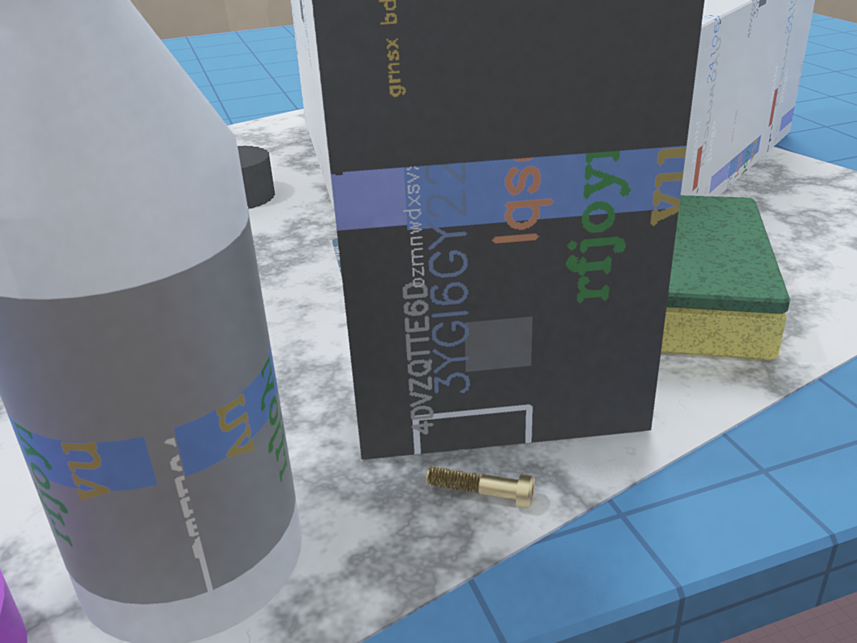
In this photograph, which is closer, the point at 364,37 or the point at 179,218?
the point at 179,218

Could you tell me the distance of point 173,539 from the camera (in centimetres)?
18.5

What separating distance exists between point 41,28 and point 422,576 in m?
0.154

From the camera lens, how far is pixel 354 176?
0.689 feet

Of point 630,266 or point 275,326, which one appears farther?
point 275,326

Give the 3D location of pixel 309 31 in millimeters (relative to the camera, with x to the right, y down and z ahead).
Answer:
(-59, -145, 411)

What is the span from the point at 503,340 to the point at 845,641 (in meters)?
1.134

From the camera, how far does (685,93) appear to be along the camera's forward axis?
0.208 meters

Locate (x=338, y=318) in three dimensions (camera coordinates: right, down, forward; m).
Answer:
(-0.036, -0.001, 0.334)

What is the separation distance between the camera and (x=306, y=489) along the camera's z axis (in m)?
0.248

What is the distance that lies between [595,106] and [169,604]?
16.0 centimetres

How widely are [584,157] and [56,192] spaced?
12.8 centimetres

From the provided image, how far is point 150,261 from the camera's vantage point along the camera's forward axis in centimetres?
15.4

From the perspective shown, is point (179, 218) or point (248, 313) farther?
point (248, 313)

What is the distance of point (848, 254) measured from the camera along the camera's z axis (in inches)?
14.30

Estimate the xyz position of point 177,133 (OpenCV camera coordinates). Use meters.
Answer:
(-0.047, -0.035, 0.155)

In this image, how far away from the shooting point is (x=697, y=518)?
233mm

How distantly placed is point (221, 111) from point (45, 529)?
418mm

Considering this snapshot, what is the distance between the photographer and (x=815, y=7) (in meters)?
3.566

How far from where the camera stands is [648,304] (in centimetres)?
23.9

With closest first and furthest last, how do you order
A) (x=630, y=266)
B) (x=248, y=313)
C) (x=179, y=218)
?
(x=179, y=218)
(x=248, y=313)
(x=630, y=266)

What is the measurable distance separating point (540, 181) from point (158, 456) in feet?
0.381

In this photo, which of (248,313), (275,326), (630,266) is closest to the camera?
(248,313)
